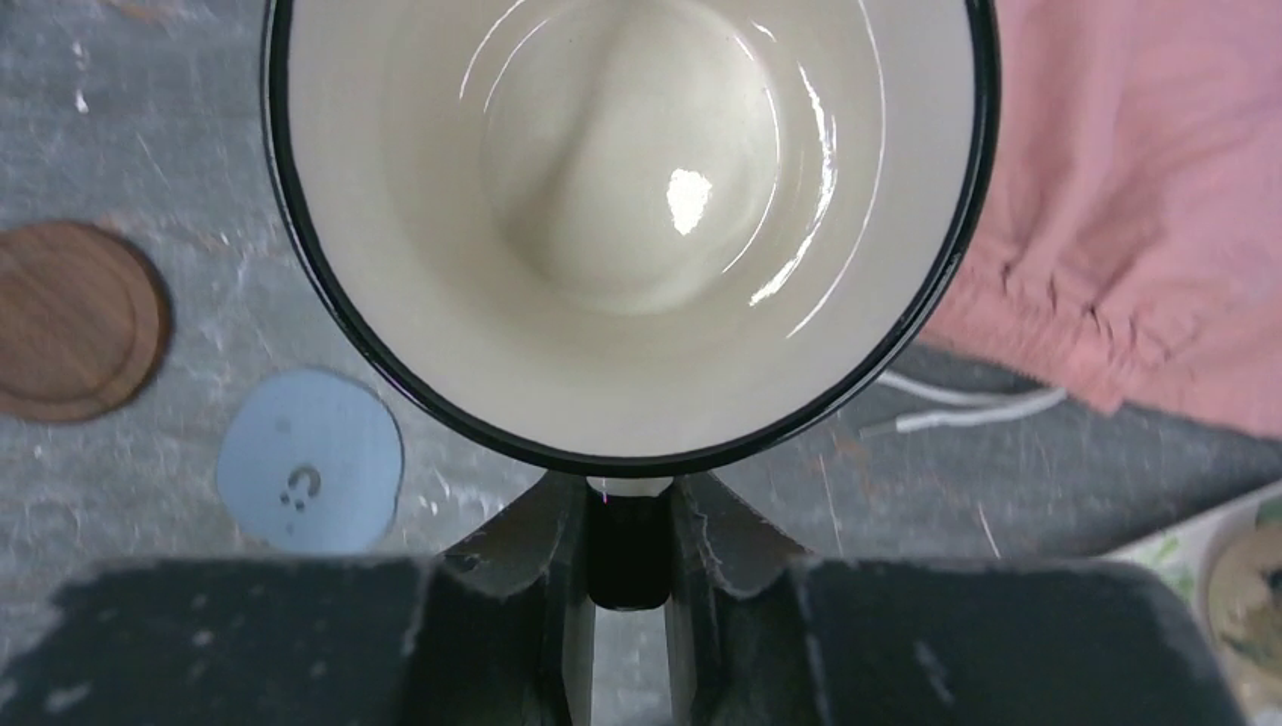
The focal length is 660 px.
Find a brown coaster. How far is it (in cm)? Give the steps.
Location: (82, 294)
Endpoints: (84, 226), (84, 419)
Size in the image = 419 − 226 = 193 px
Physical size ≈ 8.6 cm
Distance = focal length × physical size ÷ size in the image = 660 × 8.6 ÷ 193 = 29.4 cm
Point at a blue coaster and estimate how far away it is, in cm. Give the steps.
Location: (309, 457)
Endpoints: (222, 446), (399, 479)
Size in the image = √((399 − 222)² + (479 − 446)²) = 180 px
Physical size ≈ 8.1 cm
Distance = focal length × physical size ÷ size in the image = 660 × 8.1 ÷ 180 = 29.7 cm
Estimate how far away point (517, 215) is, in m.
0.116
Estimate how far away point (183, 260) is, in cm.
29.6
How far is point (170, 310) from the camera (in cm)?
29.5
